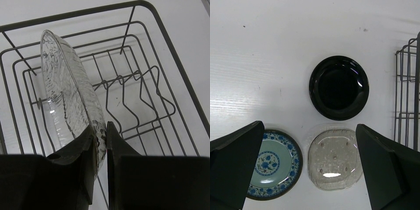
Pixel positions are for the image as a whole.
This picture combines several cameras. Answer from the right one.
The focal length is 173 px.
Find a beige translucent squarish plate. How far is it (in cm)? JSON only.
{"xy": [335, 159], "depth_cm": 41.4}
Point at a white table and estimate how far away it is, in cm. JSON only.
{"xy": [228, 65], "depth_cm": 34.8}
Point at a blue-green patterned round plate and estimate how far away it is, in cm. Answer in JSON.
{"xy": [274, 164], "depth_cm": 37.4}
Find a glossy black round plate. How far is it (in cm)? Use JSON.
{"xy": [339, 88], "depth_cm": 40.9}
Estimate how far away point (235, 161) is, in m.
0.10
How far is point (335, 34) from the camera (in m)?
0.41
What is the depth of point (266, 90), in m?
0.37
